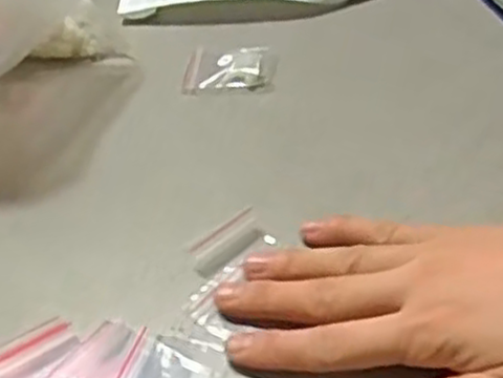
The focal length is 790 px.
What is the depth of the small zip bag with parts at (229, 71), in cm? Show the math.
Edges: (185, 72), (275, 71)
True span ≈ 5.7 cm
Apparent span = sqrt((275 - 185)^2 + (72 - 71)^2) = 90 px
Distance = focal length * true span / apparent span = 790 * 5.7 / 90 = 50.0 cm
